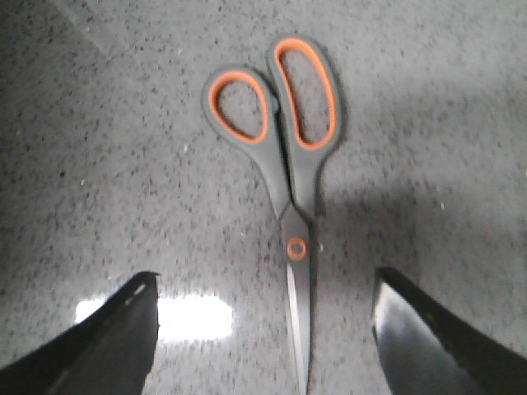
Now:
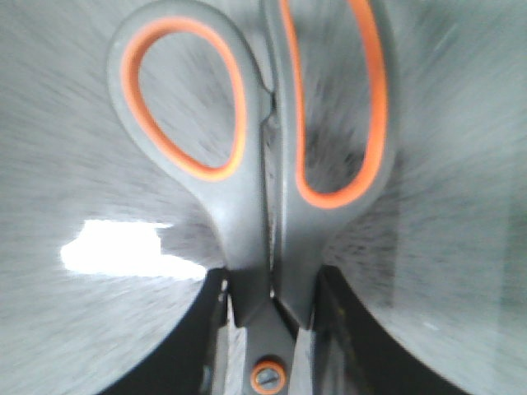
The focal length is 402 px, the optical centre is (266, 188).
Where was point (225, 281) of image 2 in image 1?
on the gripper
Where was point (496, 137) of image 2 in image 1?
[439, 98]
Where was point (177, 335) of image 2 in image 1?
on the gripper
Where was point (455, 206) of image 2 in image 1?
[416, 152]
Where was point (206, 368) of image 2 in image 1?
on the gripper
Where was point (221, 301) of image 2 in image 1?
on the gripper
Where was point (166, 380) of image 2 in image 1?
on the gripper
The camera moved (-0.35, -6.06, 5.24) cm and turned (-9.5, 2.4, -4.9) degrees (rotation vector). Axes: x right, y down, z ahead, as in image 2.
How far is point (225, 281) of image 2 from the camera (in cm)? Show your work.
Match in image 1: it moves with the camera, so can't triangulate
Depth by eye ≈ 10.6 cm
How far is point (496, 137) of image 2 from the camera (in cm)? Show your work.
Match in image 1: (439, 98)
Lens distortion: small
Corrected for the turn = (439, 98) rotated by (9.5, -2.4, 4.9) degrees = (437, 42)
Shift in y = 42 - 137 = -95 px
Pixels from centre = 42 - 188 = -146 px
Depth = (focal length × move down - pixels from centre × move ahead) / shift = (402 × (-6.06) - (-146) × 5.24) / (-95) = (-2436.12 - (-765.04)) / (-95) = -1671.08 / (-95) = 17.6 cm
